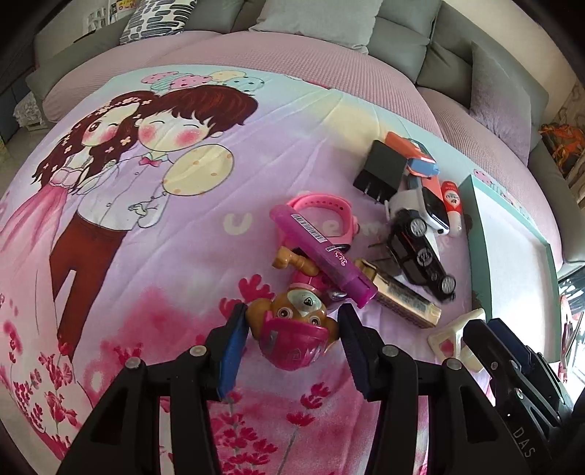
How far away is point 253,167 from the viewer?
186 millimetres

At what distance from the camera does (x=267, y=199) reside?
0.174 m

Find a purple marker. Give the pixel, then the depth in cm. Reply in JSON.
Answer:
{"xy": [322, 252], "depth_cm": 12.1}

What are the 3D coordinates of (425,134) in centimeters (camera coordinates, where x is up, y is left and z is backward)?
(19.5, -22.3, -28.8)

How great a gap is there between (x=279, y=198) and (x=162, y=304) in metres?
0.118

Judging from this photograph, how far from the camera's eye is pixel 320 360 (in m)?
0.130

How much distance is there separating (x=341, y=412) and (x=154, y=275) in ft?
0.503

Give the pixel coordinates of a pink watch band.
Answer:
(322, 216)

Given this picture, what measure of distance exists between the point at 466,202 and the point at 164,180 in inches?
12.90

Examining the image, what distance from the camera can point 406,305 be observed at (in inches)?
5.52

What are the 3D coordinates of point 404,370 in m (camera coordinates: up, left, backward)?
(-0.042, -0.040, -0.064)

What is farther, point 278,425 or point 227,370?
point 278,425

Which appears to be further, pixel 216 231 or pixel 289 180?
pixel 289 180

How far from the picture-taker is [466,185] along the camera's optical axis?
212 mm

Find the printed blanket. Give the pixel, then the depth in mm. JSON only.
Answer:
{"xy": [165, 274], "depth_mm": 134}

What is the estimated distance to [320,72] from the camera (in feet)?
1.096

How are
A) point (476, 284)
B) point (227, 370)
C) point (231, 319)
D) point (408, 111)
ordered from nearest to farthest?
point (227, 370)
point (231, 319)
point (476, 284)
point (408, 111)

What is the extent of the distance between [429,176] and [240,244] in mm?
206

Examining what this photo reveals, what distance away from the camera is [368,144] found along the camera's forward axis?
230 millimetres

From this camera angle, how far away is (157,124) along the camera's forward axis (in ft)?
0.623
